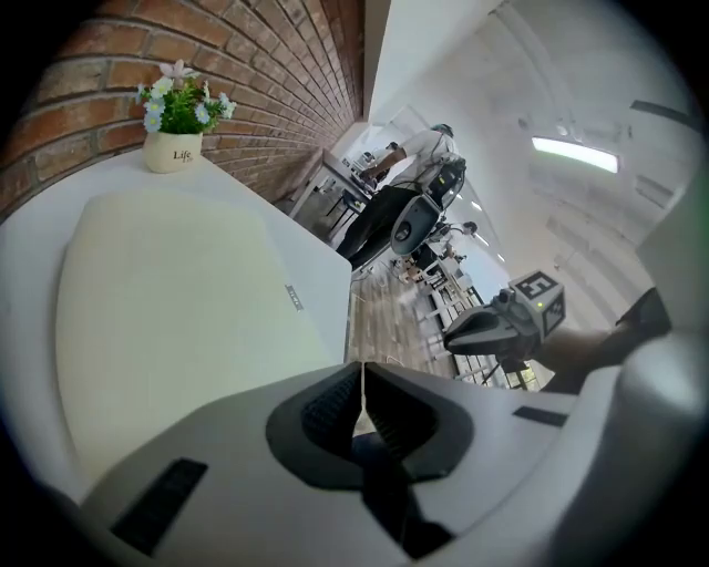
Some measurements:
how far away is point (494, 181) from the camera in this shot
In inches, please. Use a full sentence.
Point (494, 181) appears at a camera distance of 90.1 inches.
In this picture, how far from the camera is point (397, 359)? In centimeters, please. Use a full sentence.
Looking through the camera, point (397, 359) is about 170.3 centimeters away.
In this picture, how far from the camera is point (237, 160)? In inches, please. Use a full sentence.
Point (237, 160) appears at a camera distance of 21.7 inches.
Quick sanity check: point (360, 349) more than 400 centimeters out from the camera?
no
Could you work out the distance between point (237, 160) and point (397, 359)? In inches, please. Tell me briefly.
Straight-line distance, point (237, 160) to point (397, 359): 80.7 inches.
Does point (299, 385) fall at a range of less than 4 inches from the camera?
yes
